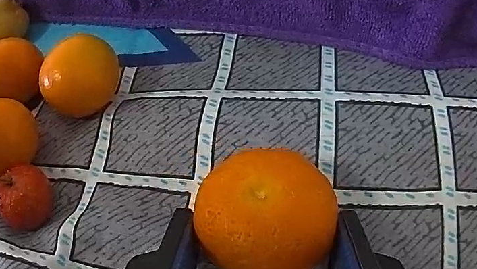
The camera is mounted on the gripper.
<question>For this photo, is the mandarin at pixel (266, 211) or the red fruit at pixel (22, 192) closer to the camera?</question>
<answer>The mandarin.</answer>
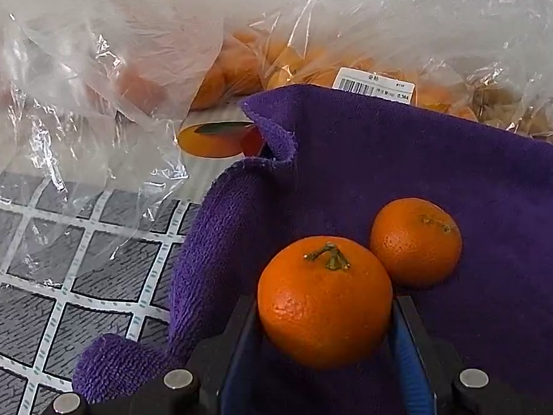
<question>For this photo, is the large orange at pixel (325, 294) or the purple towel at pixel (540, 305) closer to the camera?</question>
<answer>The large orange.</answer>
